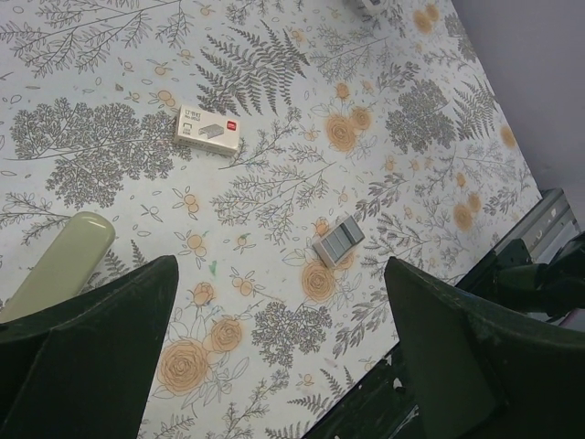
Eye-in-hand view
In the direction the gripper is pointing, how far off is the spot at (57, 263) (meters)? 0.034 m forward.
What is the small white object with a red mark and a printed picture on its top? It is a small printed box.
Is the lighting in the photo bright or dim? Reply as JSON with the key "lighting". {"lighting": "dim"}
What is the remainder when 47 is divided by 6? The remainder is 5
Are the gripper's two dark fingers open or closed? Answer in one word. Open
